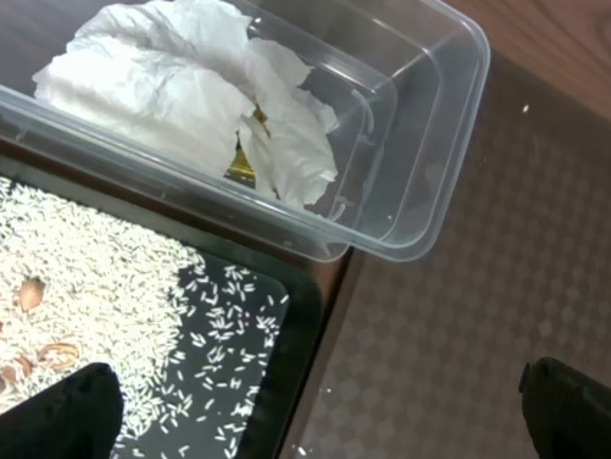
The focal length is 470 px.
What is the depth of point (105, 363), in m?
0.26
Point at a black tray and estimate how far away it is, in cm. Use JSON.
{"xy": [281, 282], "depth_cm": 29.9}
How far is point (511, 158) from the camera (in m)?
0.37
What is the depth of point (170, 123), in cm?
22.4
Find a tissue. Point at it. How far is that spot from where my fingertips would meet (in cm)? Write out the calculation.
Where the fingertips would meet: at (314, 386), depth ≈ 9.5 cm
Tissue: at (163, 75), depth ≈ 22.1 cm
Ahead = object depth - fingertip depth = 22.1 - 9.5 = 12.6 cm
Right of the fingertips ≈ -7.3 cm
Down from the fingertips ≈ -10.3 cm
Distance = √(ahead² + right² + down²) = √(12.6² + (-7.3)² + (-10.3)²) = 17.8 cm
